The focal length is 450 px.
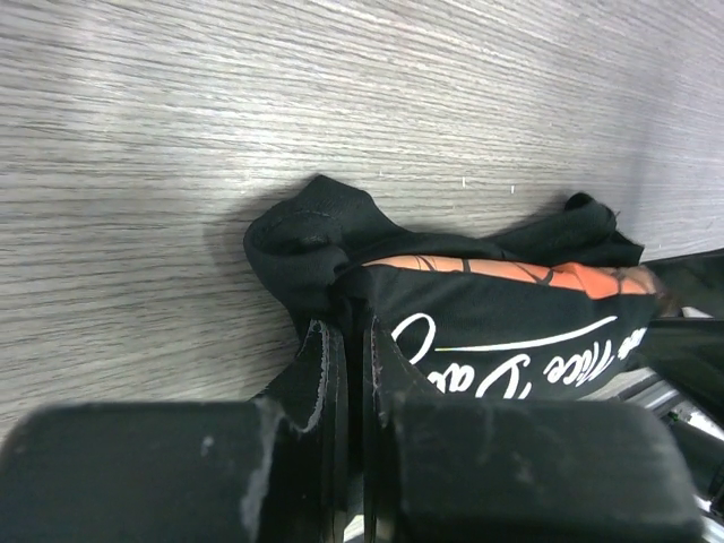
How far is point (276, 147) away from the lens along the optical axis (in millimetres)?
132

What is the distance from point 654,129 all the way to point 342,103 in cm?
23.2

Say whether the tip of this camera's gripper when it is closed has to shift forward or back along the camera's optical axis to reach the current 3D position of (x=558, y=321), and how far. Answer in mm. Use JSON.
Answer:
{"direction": "forward", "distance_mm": 36}

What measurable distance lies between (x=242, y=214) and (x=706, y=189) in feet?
1.293

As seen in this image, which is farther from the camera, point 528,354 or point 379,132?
point 528,354

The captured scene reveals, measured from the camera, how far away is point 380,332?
12.6cm

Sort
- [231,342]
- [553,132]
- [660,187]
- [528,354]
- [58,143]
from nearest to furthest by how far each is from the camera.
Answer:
[58,143] → [231,342] → [528,354] → [553,132] → [660,187]

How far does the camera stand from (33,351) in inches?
4.34

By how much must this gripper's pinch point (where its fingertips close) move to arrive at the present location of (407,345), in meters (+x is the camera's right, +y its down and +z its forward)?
(0.019, 0.006, 0.003)

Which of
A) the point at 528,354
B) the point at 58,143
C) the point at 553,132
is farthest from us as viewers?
the point at 553,132

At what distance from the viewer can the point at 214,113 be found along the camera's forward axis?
0.390ft

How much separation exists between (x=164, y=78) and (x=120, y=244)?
0.044 meters

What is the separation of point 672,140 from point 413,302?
25.5 cm

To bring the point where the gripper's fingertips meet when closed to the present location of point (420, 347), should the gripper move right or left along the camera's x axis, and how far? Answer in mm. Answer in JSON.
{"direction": "right", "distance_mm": 23}

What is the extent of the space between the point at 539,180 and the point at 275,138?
0.141 metres

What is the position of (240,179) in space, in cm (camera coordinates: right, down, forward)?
(-3.6, -2.7, 12.9)

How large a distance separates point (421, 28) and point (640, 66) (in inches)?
6.44

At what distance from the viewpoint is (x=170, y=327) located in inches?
5.10

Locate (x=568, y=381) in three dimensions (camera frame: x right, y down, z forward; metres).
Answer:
(0.090, 0.047, 0.193)

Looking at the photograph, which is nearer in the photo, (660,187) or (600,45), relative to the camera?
(600,45)

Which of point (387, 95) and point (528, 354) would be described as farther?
point (528, 354)

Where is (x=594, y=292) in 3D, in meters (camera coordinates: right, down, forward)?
(0.105, 0.008, 0.201)

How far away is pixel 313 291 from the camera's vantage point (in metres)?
0.137

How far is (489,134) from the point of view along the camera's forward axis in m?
0.185

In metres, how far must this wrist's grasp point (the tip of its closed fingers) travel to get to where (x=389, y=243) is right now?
0.034

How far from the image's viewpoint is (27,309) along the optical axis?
107mm

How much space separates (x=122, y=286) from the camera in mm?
118
